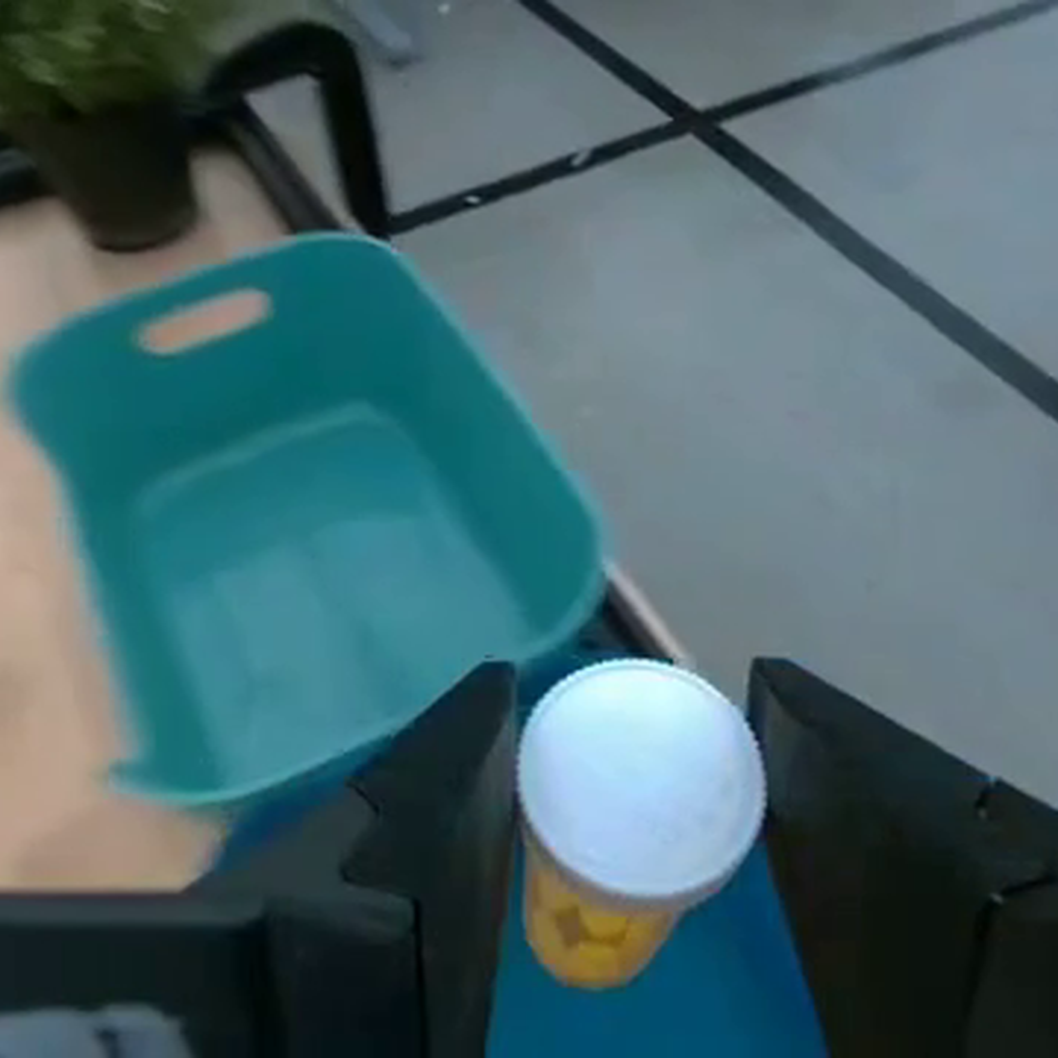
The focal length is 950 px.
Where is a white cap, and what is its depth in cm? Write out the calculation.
Position in the image: (639, 753)
Edge pixels: (640, 659), (640, 903)
Size in the image = 903 − 659 = 244 px
Physical size ≈ 2.5 cm
Depth = focal length × physical size ÷ size in the image = 950 × 2.5 ÷ 244 = 9.7 cm
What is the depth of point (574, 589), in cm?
28.2
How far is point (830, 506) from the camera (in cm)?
142.5
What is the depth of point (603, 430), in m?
1.54
